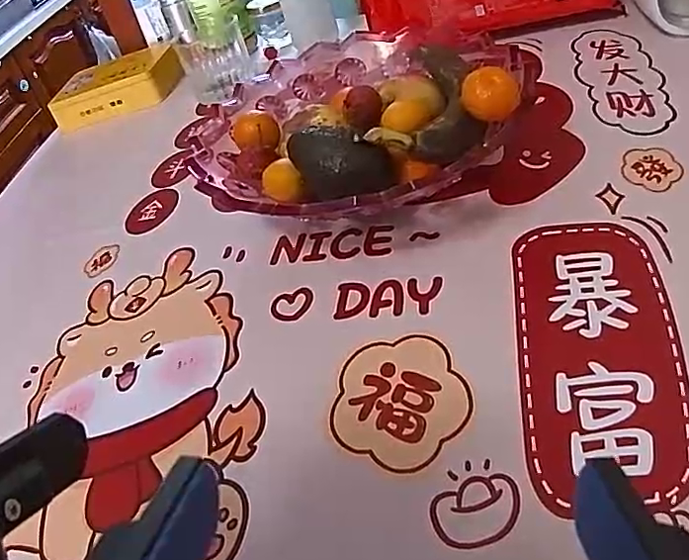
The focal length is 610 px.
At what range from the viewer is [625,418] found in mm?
287

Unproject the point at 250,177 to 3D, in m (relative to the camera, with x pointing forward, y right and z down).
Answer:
(0.460, -0.073, -0.079)

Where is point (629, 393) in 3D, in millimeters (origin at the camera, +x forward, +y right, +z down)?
(296, 153, 61)

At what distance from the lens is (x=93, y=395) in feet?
1.323

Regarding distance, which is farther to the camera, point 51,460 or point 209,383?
point 209,383

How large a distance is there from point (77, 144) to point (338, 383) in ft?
1.874

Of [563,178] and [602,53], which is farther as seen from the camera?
[602,53]

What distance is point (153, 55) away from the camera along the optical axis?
2.464ft

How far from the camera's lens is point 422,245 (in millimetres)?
420

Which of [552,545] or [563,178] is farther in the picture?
[563,178]

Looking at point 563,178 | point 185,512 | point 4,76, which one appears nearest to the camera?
point 185,512

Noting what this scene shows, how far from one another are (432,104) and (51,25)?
176.2cm

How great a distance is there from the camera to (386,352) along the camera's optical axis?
1.187 feet

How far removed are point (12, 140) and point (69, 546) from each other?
1580mm

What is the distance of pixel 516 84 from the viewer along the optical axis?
1.301 feet

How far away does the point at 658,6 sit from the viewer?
1.754 ft

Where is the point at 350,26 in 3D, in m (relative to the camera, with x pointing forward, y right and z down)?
(0.760, 0.003, -0.339)

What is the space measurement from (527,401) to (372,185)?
0.180 metres

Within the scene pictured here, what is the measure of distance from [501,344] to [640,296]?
0.306 ft

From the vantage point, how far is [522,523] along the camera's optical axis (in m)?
0.265

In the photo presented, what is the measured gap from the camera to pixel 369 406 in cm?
33.8

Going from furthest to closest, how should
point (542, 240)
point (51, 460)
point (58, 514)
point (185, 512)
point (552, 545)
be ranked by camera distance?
point (542, 240)
point (58, 514)
point (552, 545)
point (51, 460)
point (185, 512)

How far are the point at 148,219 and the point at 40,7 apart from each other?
65.07 inches
